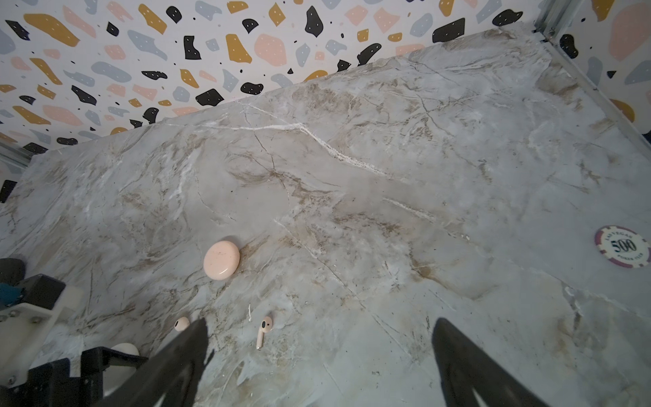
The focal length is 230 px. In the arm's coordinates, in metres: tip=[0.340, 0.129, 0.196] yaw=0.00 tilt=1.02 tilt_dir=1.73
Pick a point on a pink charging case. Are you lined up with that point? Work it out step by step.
Pink charging case: pixel (221, 259)
Going straight down, the gripper lands at: (359, 338)
Offset right in the image ≈ -0.173 m
Offset up in the image ≈ 0.087 m
Image right, in the arm's axes = (cos(yaw), sin(yaw)) = (cos(0.00), sin(0.00)) = (1.000, 0.000)
Image up, in the arm's axes = (-sin(yaw), cos(yaw)) = (0.000, 1.000)
Move = offset right · image right + offset up · image up = -0.173 · (1.000, 0.000) + 0.087 · (0.000, 1.000) = (-0.173, 0.087) m
Goal = tip + move = (0.340, 0.129) + (-0.173, 0.087) = (0.167, 0.216) m
Length of the move = √((-0.173)² + 0.087²) = 0.194 m
Lined up (within 0.02 m)? 0.194 ≥ 0.02, so no
